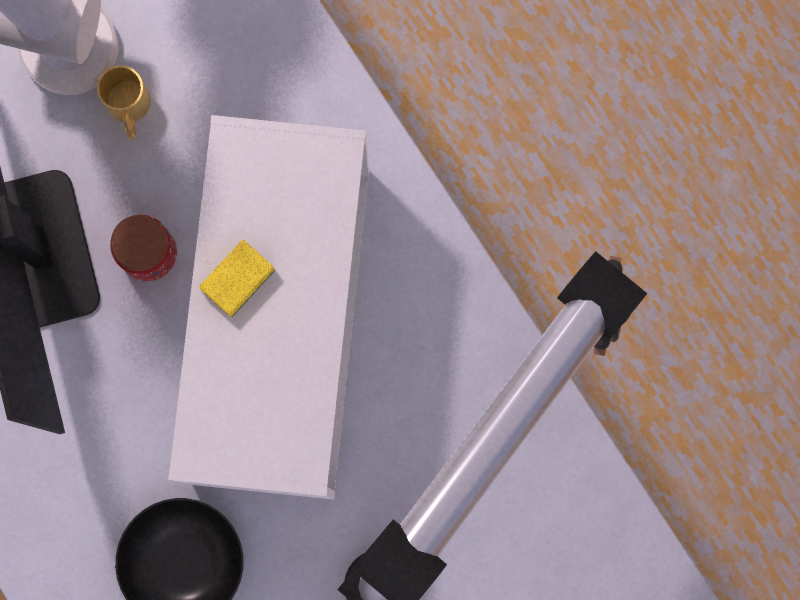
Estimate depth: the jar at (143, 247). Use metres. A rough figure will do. 2.6 metres.
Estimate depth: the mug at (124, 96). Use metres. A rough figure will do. 2.7 metres.
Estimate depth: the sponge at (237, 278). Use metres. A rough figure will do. 2.4 metres.
